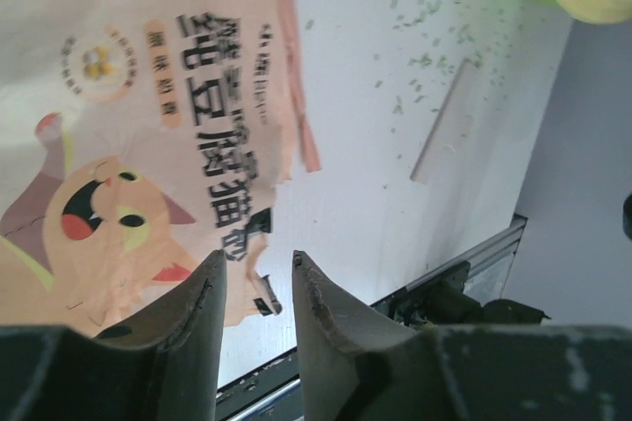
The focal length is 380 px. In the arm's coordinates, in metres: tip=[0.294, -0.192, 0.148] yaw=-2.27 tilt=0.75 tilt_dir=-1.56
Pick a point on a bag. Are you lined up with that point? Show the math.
Bag: pixel (98, 123)
Going straight down, the gripper lands at: (168, 191)
Gap right in the picture ≈ -0.028 m
Gap up in the picture ≈ 0.039 m
Picture right, in the arm's axes = (cos(yaw), sin(yaw)) = (cos(-2.27), sin(-2.27)) = (-0.644, -0.765)
Picture up, in the arm's axes = (-sin(yaw), cos(yaw)) = (0.765, -0.644)
Move = gap right × picture right + gap up × picture up = -0.028 × (-0.644, -0.765) + 0.039 × (0.765, -0.644) = (0.048, -0.004) m
New position = tip + move = (0.294, -0.192) + (0.048, -0.004) = (0.342, -0.196) m
Length of the move = √(0.048² + (-0.004)²) = 0.048 m
Lined up (within 0.02 m)? 0.048 ≥ 0.02, so no
